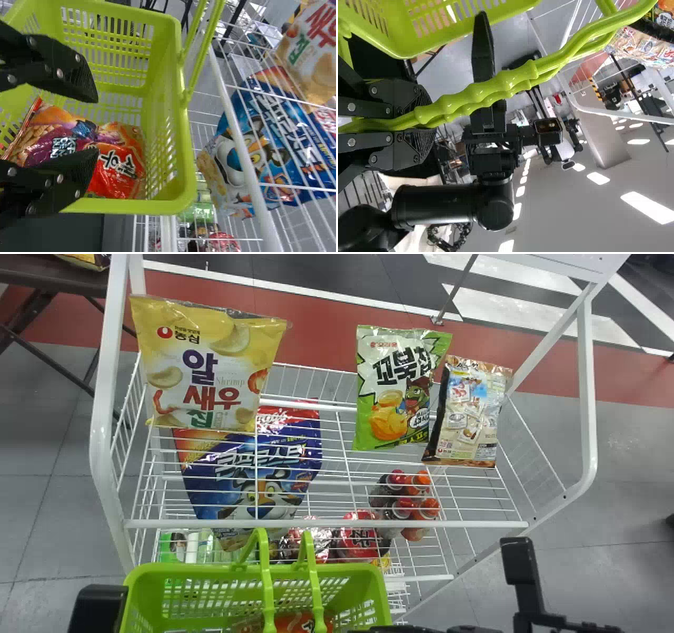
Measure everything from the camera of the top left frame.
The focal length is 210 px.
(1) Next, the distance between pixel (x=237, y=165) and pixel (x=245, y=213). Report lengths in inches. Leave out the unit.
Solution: 4.7
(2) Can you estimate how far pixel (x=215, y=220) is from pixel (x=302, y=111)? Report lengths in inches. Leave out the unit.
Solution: 19.6
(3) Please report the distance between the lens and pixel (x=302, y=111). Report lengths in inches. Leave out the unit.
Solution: 14.5
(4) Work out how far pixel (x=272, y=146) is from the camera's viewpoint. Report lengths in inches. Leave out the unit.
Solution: 15.2
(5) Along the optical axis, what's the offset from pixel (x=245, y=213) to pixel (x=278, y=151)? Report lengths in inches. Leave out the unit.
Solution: -3.2
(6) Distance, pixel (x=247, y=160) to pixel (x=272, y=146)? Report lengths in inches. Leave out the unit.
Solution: 7.6
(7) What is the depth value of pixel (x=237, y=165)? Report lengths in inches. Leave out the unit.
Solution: 16.9
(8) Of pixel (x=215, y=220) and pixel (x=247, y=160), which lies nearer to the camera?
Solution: pixel (x=247, y=160)
